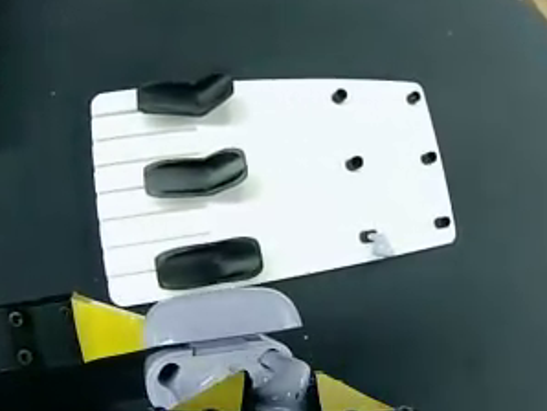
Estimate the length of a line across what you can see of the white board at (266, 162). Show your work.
True size ≈ 16.0 cm
Endpoints: (252, 81), (286, 278)
Size in pixels = √((286 − 252)² + (278 − 81)²) = 200 px
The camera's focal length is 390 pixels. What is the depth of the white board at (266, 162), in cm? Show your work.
Depth = focal length × true size / size in pixels = 390 × 16.0 / 200 = 31.2 cm
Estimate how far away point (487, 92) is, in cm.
39.3
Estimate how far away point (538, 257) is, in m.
0.391
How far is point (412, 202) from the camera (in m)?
0.330
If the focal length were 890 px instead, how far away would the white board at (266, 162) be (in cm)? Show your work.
Depth = focal length × true size / size in pixels = 890 × 16.0 / 200 = 71.2 cm
